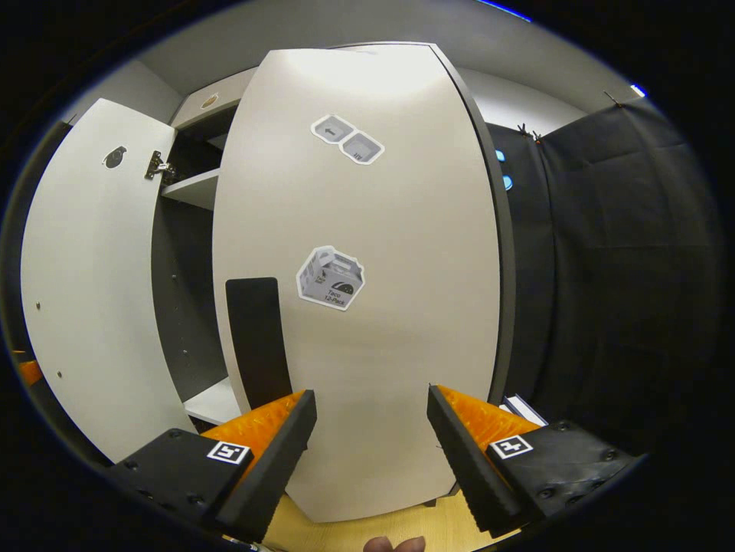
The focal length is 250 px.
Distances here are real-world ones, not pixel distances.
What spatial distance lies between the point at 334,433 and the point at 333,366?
10.3 cm

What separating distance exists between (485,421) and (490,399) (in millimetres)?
175

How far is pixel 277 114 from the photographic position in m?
0.214

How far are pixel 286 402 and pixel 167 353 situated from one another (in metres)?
0.337

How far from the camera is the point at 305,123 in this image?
0.703ft

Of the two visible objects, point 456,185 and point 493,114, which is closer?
point 456,185

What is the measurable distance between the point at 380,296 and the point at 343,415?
0.153m

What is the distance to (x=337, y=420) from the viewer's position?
0.222 metres

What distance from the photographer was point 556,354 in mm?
764

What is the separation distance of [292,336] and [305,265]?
0.255 feet

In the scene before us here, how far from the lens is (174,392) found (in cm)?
27.2

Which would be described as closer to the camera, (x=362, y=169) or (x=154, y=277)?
(x=362, y=169)

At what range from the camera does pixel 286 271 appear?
8.53 inches

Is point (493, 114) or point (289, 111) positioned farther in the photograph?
point (493, 114)

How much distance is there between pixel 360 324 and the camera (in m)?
0.219

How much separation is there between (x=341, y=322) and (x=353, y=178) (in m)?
0.154

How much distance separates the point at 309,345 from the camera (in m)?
0.219

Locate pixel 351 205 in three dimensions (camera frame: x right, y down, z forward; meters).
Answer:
(-0.015, -0.074, 0.217)

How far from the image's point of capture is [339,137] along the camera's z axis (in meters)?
0.215

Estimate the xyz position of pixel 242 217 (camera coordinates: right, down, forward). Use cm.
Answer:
(-12.4, -6.7, 21.5)

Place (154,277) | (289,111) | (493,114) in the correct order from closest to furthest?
(289,111)
(154,277)
(493,114)

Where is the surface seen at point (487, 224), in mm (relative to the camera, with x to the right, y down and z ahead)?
(119, -59, 218)

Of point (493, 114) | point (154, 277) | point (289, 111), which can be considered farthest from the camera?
point (493, 114)
